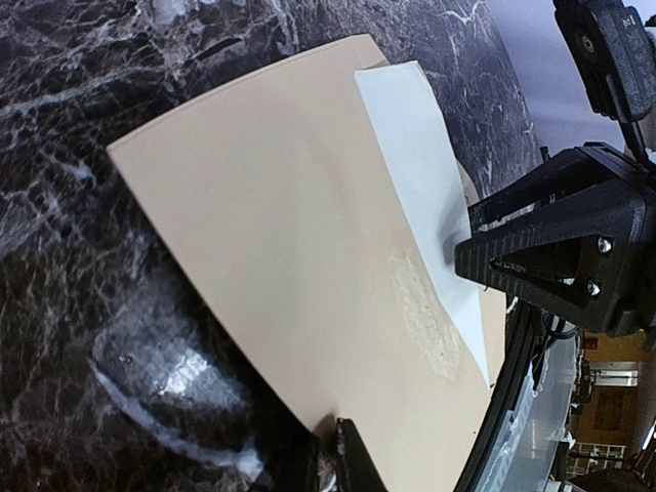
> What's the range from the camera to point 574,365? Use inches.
Approximately 22.6 inches.
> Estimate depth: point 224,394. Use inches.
Approximately 3.1 inches.
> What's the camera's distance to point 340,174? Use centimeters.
Approximately 10.7 centimeters.
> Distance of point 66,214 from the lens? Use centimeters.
Approximately 5.7 centimeters.
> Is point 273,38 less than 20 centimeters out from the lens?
Yep.
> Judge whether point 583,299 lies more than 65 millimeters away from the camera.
Yep.
